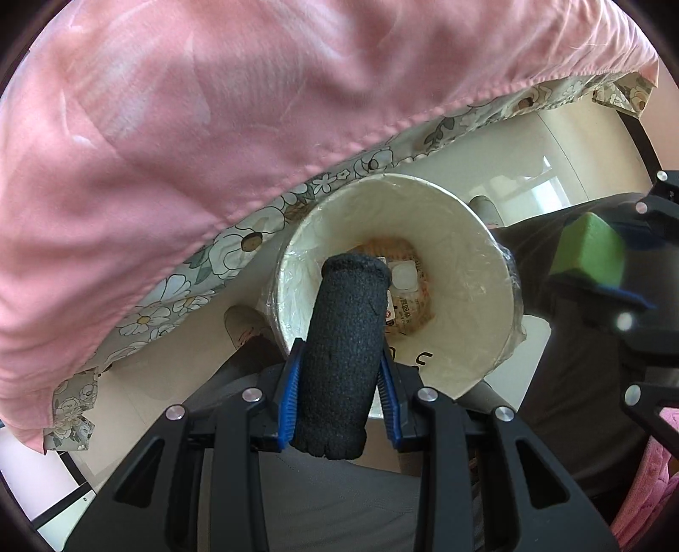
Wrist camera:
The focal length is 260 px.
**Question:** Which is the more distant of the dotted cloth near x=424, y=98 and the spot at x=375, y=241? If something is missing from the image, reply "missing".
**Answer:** missing

**Question:** is the pink quilt near x=212, y=128 closer than 50 millimetres to the camera
If something is missing from the image, reply "missing".
**Answer:** no

**Question:** Compute the norm of the vector from the spot at x=278, y=422 to the spot at x=337, y=394.
**Answer:** about 25 millimetres

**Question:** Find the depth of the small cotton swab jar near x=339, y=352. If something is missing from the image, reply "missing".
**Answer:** missing

**Question:** Point to a floral sheet, then give the depth in mm. If something is missing from the image, reply "missing".
**Answer:** x=238, y=246, 237 millimetres

